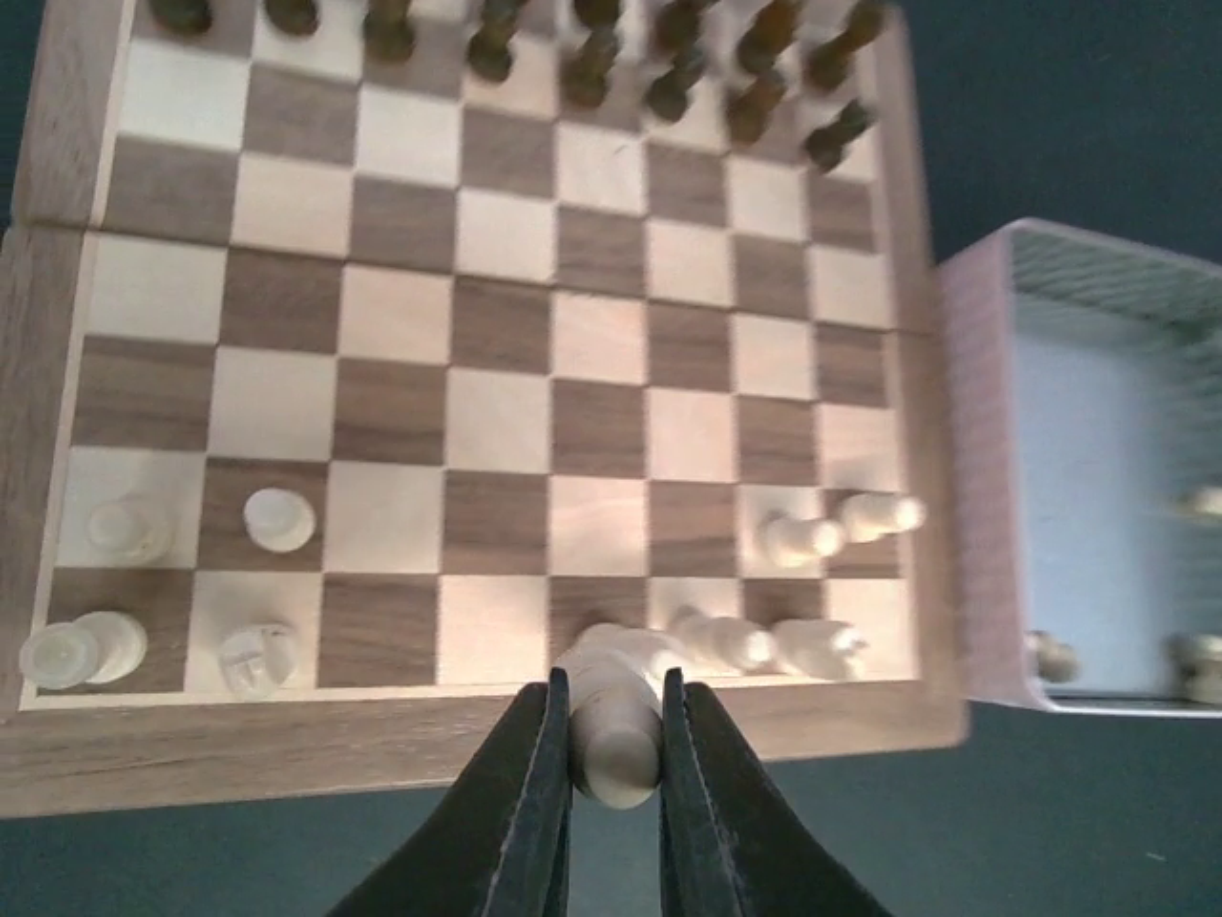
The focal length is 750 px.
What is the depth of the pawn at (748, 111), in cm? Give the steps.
Actual size ≈ 2.5 cm
Endpoints: (733, 139), (771, 69)
Size in the image = √((771 − 733)² + (139 − 69)²) = 80 px
Depth = focal length × actual size / size in the image = 750 × 2.5 / 80 = 23.4 cm
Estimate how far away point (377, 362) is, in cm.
21.1
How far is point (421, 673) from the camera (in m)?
0.201
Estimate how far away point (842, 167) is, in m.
0.277
